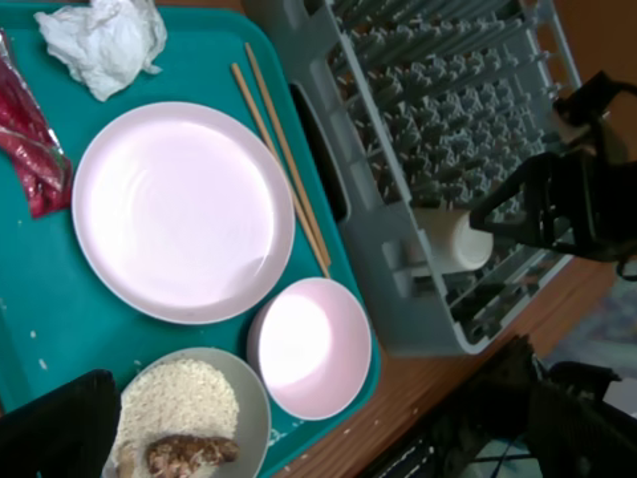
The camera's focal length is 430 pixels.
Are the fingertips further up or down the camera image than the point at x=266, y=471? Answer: In the camera image, the fingertips appear further up.
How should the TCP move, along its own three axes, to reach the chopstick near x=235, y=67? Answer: Roughly 8.9 cm to the left, 3.9 cm up and 38.3 cm forward.
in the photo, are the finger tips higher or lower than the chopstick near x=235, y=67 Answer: In the photo, the finger tips appear lower than the chopstick near x=235, y=67.
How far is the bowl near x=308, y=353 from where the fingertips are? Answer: Something like 32.6 cm.
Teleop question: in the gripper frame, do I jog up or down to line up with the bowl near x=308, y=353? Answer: To aim directly at the bowl near x=308, y=353, the end effector must shift, in its own frame, down.
